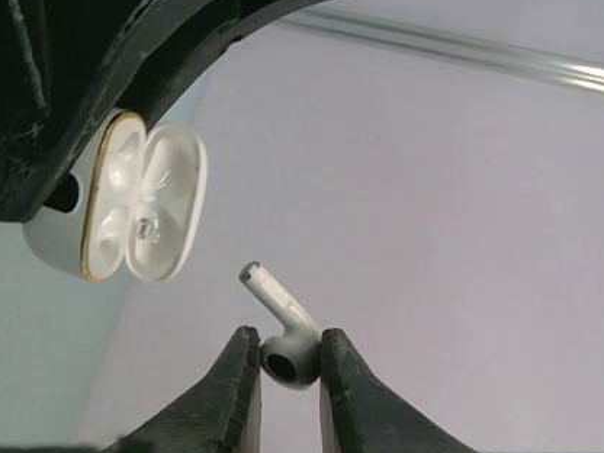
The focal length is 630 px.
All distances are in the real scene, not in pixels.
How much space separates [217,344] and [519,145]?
0.505 m

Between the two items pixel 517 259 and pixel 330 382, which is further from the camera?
pixel 517 259

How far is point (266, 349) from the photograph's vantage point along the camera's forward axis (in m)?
0.139

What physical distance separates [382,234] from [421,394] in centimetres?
22.1

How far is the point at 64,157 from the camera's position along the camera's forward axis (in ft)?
0.569

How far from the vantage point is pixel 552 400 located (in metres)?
0.757

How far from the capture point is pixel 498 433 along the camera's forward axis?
2.449ft

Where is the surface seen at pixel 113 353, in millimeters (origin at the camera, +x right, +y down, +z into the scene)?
(-251, 170, 823)

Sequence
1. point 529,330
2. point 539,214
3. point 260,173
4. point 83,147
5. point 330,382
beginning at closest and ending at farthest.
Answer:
1. point 330,382
2. point 83,147
3. point 529,330
4. point 539,214
5. point 260,173

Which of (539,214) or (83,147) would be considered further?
(539,214)

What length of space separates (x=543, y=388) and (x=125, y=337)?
1.777 ft

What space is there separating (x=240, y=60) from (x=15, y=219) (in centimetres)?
85.0

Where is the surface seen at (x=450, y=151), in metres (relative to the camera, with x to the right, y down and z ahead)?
(0.212, -0.106, 0.904)

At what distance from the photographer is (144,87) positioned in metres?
0.196

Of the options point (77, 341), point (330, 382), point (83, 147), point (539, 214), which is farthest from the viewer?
point (539, 214)

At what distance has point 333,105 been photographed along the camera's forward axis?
0.951 metres

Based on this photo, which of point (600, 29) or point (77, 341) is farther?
point (600, 29)

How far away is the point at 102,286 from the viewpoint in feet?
2.508

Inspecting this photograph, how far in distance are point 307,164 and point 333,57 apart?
0.626 ft

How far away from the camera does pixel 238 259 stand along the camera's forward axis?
864 mm

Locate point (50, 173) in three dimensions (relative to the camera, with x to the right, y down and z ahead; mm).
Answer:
(-71, -15, 175)

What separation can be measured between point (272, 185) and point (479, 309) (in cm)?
33.4

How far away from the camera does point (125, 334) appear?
2.728 feet
